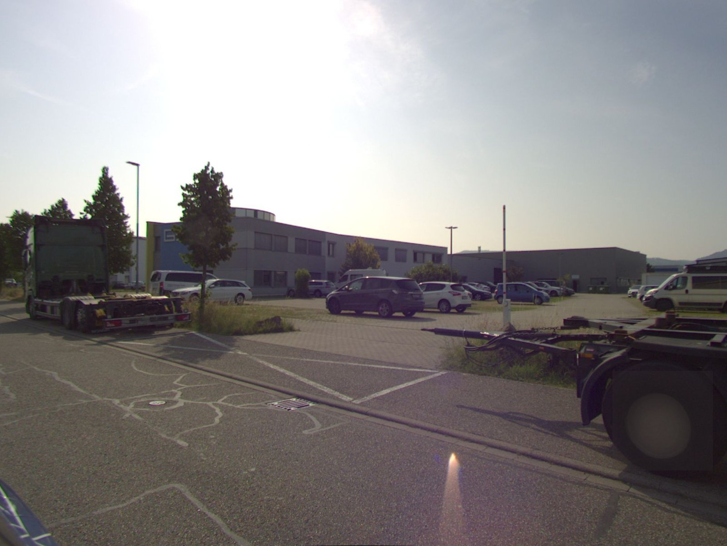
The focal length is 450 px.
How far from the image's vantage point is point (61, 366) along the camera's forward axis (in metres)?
8.05

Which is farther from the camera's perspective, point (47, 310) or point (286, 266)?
point (286, 266)

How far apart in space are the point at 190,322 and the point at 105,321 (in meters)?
2.26

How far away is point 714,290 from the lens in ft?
78.7

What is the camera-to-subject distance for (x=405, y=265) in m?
62.9

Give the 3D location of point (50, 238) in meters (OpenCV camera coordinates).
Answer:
(-11.92, -1.27, 17.26)

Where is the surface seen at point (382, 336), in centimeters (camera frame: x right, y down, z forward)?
(50, 164, 1193)

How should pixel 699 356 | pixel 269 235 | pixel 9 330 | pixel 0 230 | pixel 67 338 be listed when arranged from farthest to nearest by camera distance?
pixel 269 235, pixel 0 230, pixel 9 330, pixel 67 338, pixel 699 356

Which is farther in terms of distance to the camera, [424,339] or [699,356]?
[424,339]

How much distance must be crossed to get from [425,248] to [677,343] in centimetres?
6362

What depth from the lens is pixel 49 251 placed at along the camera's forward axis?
17.2m

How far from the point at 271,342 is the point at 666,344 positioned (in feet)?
29.8

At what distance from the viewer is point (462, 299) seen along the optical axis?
2198 cm

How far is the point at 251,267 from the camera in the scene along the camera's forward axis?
40000 mm

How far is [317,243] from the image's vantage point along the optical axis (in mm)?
49325

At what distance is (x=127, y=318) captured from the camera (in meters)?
12.8

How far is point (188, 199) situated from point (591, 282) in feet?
259

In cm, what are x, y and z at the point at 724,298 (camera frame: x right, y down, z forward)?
(1893, 131, 2378)

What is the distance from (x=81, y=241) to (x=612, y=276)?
79.8m

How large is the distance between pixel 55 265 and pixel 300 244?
3005cm

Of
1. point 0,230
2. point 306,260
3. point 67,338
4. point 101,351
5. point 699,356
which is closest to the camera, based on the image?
point 699,356

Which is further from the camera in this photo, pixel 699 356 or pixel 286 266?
pixel 286 266

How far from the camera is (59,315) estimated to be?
14.6m
